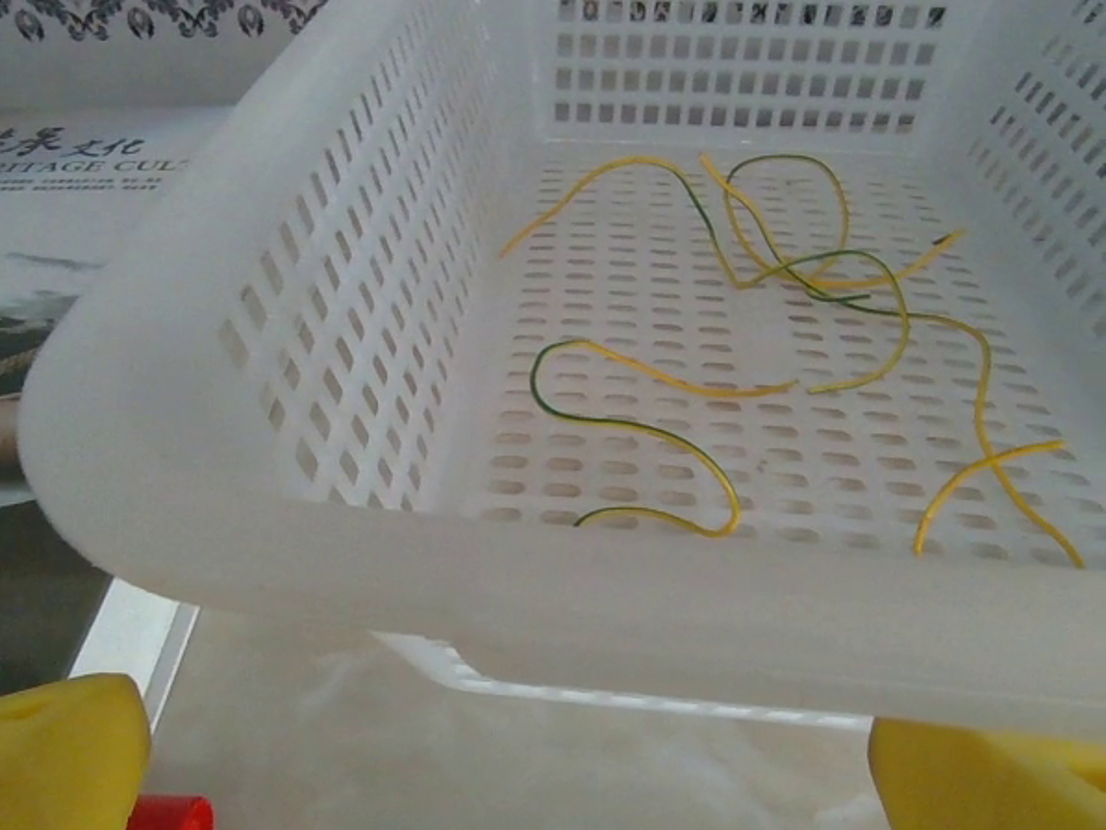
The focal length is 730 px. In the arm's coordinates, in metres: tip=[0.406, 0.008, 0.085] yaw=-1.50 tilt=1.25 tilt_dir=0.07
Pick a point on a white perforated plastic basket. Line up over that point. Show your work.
White perforated plastic basket: pixel (284, 421)
Where the gripper would land: (507, 716)
Offset right in the picture ~ -0.039 m
Offset up in the picture ~ 0.051 m
Picture right, in the arm's axes = (cos(yaw), sin(yaw)) = (cos(-1.50), sin(-1.50)) = (0.071, -0.997)
Picture up, in the arm's axes = (-sin(yaw), cos(yaw)) = (0.997, 0.071)
Move = offset right * picture right + offset up * picture up = -0.039 * (0.071, -0.997) + 0.051 * (0.997, 0.071) = (0.048, 0.043) m
Goal = tip + move = (0.406, 0.008) + (0.048, 0.043) = (0.454, 0.051) m
Distance to move = sqrt(0.048**2 + 0.043**2) = 0.064 m
Already lined up (within 0.02 m)? 0.064 >= 0.02, so no
